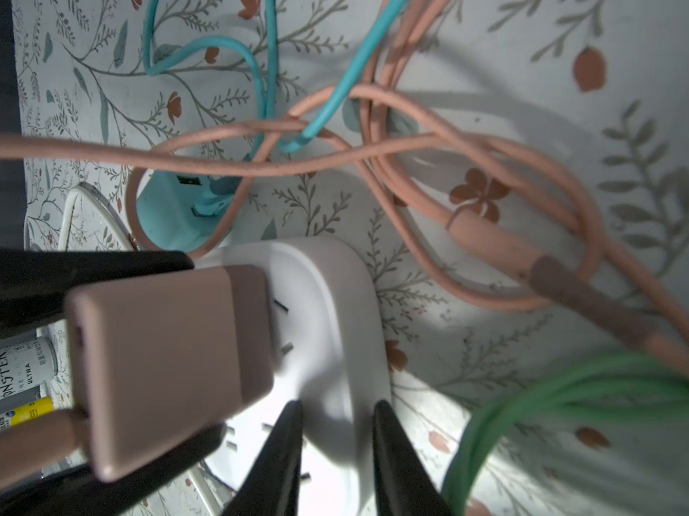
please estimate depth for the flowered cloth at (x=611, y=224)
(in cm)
In camera coordinates, the flowered cloth at (x=611, y=224) has a depth of 7.3 cm.
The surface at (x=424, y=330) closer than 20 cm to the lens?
Yes.
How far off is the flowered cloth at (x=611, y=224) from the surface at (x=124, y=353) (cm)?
The surface at (x=124, y=353) and the flowered cloth at (x=611, y=224) are 11.8 cm apart.
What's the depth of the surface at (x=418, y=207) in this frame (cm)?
The surface at (x=418, y=207) lies at roughly 8.5 cm from the camera.
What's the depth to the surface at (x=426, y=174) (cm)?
Seen from the camera, the surface at (x=426, y=174) lies at a depth of 9.5 cm.
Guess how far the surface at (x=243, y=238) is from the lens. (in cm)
The surface at (x=243, y=238) sits 14.7 cm from the camera.
